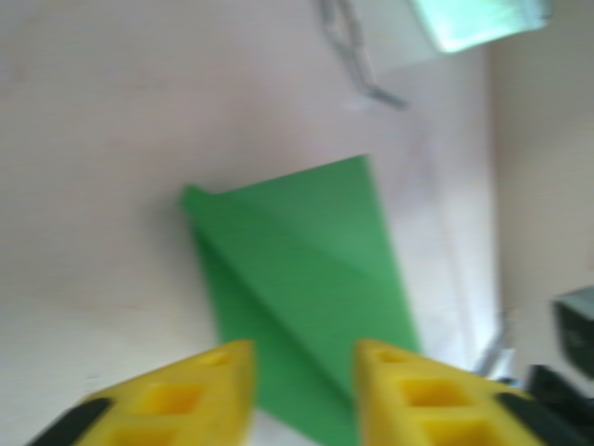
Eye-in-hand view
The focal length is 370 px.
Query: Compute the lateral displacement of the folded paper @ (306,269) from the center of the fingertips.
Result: 0.2 cm to the right
